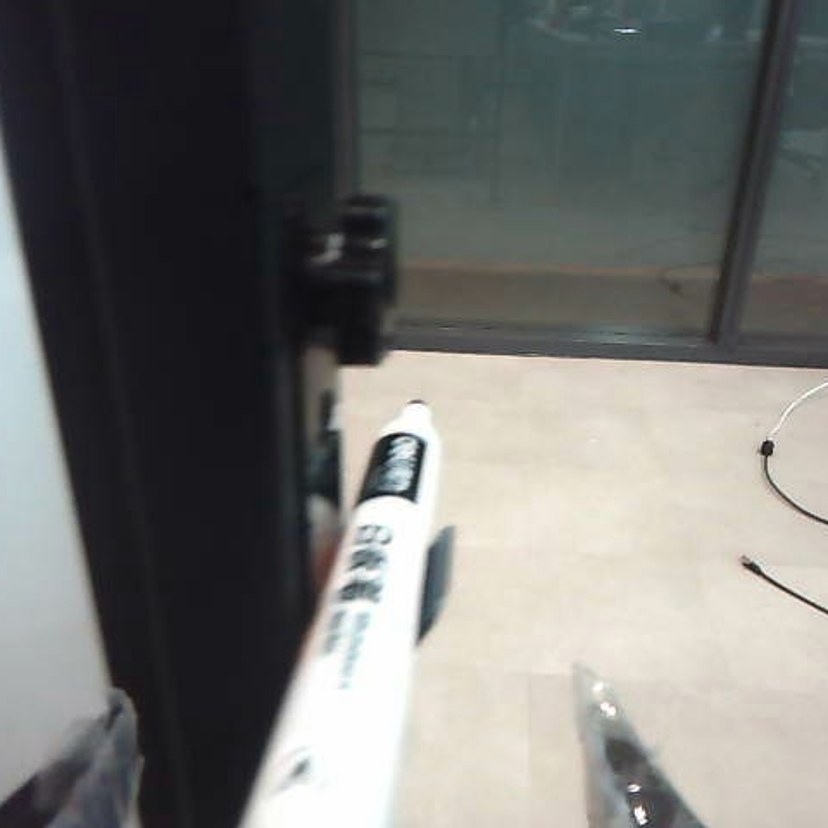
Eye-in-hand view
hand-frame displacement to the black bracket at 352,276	0.2 cm to the left; 4.4 cm up; 3.3 cm forward
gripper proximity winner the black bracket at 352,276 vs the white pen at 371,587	The white pen
